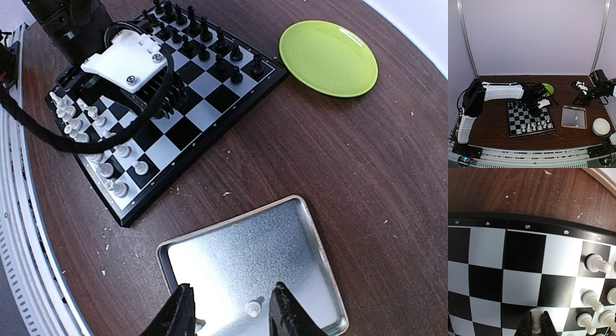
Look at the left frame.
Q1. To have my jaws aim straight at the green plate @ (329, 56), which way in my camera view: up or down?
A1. Up

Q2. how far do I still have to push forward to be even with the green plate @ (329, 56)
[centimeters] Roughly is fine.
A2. 28 cm

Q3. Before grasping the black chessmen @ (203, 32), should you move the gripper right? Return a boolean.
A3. False

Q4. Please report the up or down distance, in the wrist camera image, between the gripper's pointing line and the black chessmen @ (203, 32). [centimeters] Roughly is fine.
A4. Up 14 cm

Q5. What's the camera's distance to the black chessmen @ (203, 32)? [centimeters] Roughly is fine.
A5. 31 cm

